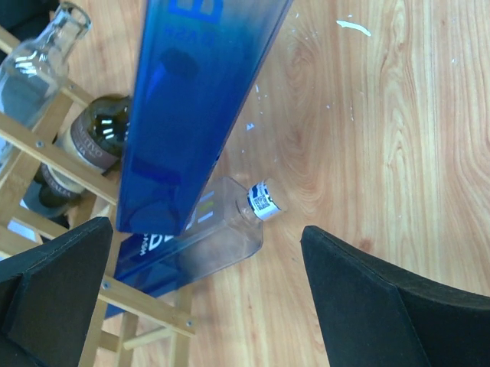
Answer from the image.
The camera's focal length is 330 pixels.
**Sorting by position in the frame with the lowest in the image listed first, which of the blue bottle at (209, 37) or the dark olive wine bottle at (92, 141) comes first?**
The dark olive wine bottle.

**Cropping steadily from the left border, which object starts losing pixels first: the blue bottle at (209, 37) or the dark olive wine bottle at (92, 141)?**
The dark olive wine bottle.

**Assuming identical actual sizes, which would cover fewer pixels: the blue bottle at (209, 37) or the dark olive wine bottle at (92, 141)?**
The dark olive wine bottle.

**Would the blue bottle at (209, 37) lead if the dark olive wine bottle at (92, 141) and the blue bottle at (209, 37) got reeled in toward the camera together?**
Yes.

**Taking error as where the robot ended minus where it should be, in image x increasing rightward: if it should be at the blue bottle at (209, 37) but ended at the dark olive wine bottle at (92, 141), is the error positive or negative?**
Negative.

